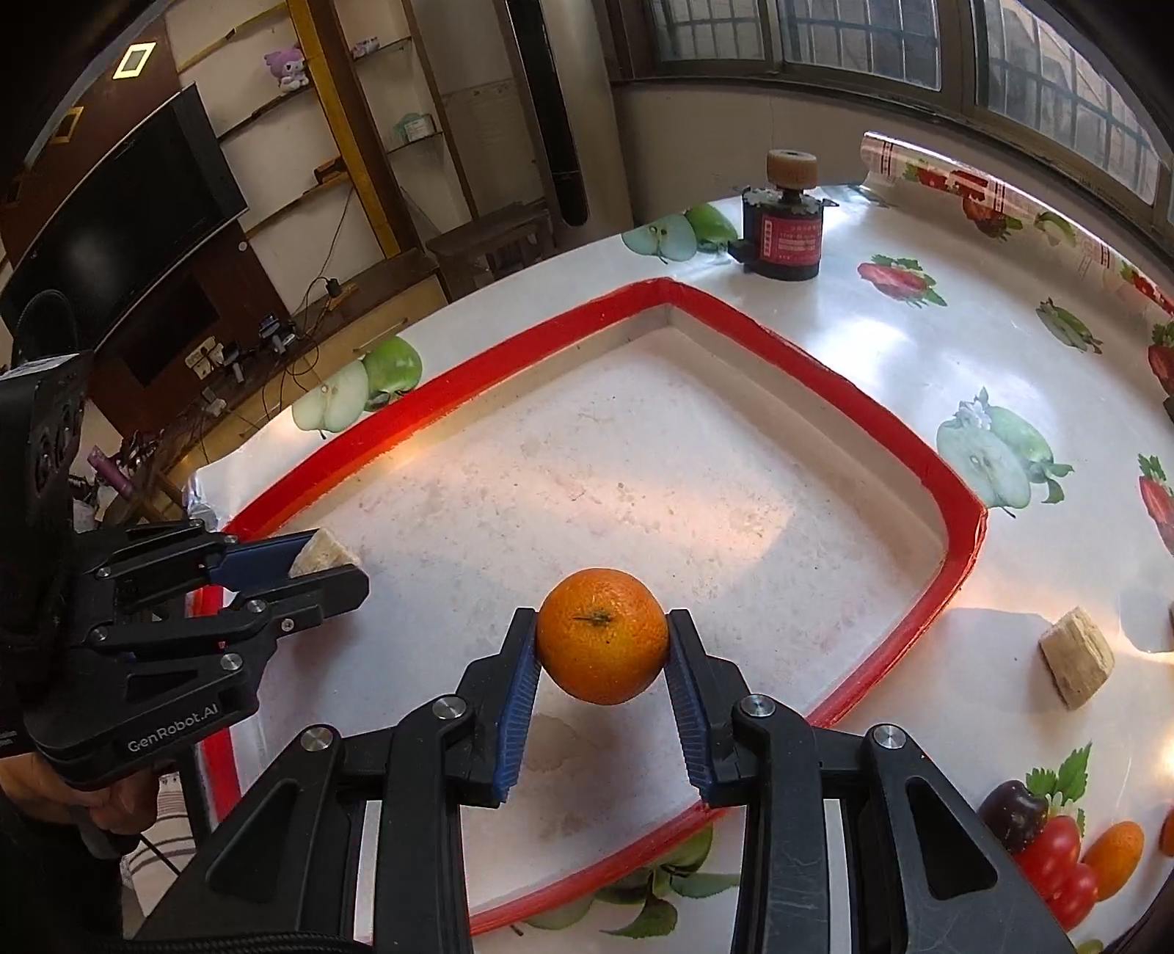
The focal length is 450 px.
Width of the orange please. Roughly is fine. Tell me briefly.
Answer:
About 3 cm.
Work out how far the orange is from the camera's viewpoint. Roughly is fine. Tell me briefly.
Answer:
Roughly 10 cm.
